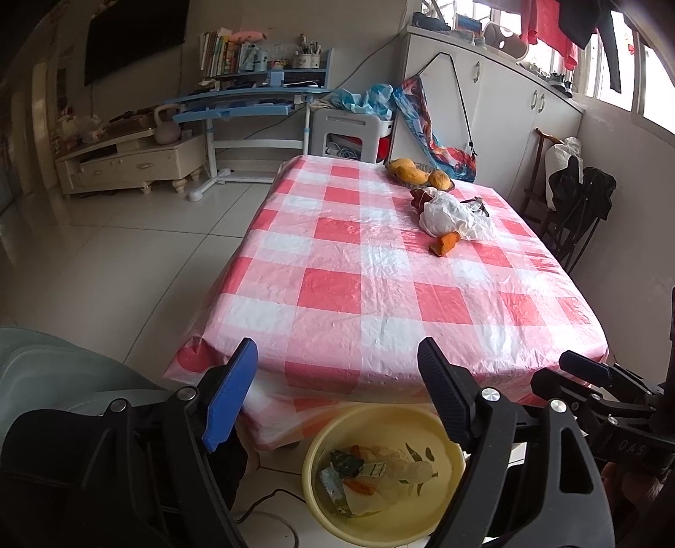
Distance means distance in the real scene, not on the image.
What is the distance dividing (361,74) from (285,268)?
1.434 meters

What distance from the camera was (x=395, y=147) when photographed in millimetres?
1213

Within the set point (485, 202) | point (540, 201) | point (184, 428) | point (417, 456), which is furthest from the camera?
point (540, 201)

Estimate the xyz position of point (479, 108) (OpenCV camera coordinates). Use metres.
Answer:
(0.741, -0.854, 0.995)

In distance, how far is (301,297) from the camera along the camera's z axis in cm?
23.1

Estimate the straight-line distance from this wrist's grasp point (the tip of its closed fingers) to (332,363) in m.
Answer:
0.062

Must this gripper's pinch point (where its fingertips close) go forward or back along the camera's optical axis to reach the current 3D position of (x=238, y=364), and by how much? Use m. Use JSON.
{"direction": "back", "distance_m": 0.037}

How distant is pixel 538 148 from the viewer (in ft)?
3.424

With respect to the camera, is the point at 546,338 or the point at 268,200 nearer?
the point at 546,338

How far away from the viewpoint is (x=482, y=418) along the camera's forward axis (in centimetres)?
6.3

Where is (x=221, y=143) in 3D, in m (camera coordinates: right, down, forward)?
(-0.674, -0.766, 1.291)

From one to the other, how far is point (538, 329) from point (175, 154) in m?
1.609

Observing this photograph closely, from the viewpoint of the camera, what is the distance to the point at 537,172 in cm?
110.6

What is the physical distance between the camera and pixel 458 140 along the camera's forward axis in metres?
1.119

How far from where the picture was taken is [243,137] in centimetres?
140.0

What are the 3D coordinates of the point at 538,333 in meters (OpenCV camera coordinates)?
(0.223, 0.066, 0.217)

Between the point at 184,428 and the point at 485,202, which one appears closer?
the point at 184,428

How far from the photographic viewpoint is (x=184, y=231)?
40.90 inches

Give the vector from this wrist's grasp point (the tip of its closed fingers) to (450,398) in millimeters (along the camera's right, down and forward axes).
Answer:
(40, 8, -54)

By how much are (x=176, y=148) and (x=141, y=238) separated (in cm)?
54.1

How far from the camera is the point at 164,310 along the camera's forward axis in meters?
0.712

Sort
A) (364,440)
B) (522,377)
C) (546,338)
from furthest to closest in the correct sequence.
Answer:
(364,440) > (546,338) > (522,377)

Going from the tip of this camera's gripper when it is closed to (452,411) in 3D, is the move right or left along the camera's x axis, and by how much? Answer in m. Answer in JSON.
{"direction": "right", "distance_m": 0.040}

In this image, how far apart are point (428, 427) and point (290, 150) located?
5.139 feet

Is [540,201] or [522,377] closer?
[522,377]

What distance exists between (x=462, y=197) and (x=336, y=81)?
119.7 centimetres

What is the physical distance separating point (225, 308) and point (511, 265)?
0.366m
